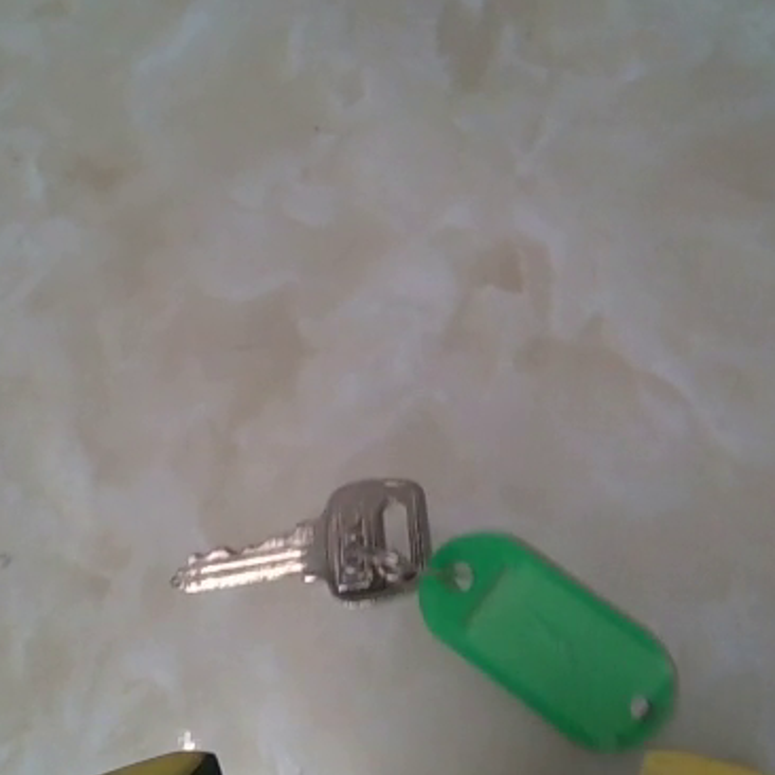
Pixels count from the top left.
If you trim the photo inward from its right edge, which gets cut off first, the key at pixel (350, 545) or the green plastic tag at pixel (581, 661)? the green plastic tag
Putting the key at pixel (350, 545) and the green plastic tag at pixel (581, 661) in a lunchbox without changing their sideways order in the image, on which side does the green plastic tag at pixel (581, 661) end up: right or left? right
